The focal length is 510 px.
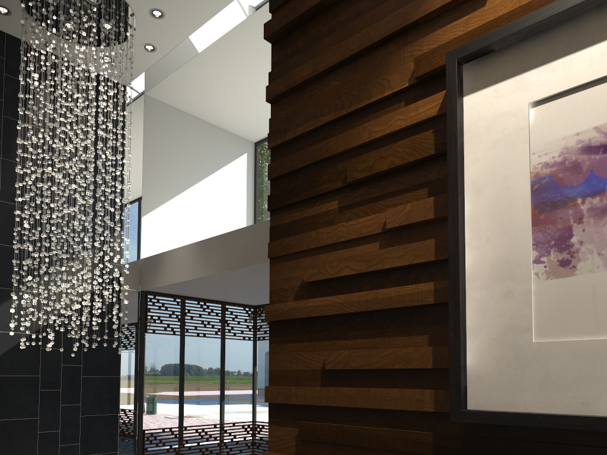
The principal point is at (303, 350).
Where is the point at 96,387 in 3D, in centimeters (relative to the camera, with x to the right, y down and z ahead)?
(-298, 53, 735)

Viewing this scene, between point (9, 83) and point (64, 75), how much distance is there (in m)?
1.05

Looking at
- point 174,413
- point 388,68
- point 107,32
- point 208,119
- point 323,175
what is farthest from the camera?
point 208,119

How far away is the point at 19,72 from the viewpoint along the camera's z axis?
675cm

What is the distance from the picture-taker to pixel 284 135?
1463mm

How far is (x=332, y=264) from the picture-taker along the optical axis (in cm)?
130

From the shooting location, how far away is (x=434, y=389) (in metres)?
1.12

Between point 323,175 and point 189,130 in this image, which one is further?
point 189,130

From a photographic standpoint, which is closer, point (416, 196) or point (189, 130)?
point (416, 196)

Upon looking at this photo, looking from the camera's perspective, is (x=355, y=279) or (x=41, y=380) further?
(x=41, y=380)

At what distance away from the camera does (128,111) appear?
310 inches

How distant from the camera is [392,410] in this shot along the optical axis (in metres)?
1.19

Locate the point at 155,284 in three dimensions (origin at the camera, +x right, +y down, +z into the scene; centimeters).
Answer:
(-221, -99, 761)

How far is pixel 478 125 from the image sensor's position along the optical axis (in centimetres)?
104

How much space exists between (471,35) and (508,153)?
0.28 meters

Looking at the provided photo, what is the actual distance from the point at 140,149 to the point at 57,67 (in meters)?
1.47

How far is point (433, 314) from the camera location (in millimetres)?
1126

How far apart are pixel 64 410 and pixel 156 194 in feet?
11.9

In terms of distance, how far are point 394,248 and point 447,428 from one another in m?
0.42

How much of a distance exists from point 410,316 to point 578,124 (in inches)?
18.9

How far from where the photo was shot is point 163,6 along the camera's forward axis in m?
6.17

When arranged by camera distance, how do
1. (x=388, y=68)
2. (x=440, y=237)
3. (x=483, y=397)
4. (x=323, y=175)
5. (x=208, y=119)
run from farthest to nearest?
(x=208, y=119) → (x=323, y=175) → (x=388, y=68) → (x=440, y=237) → (x=483, y=397)

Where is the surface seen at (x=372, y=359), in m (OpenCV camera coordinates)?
(0.16, 0.02, 1.22)
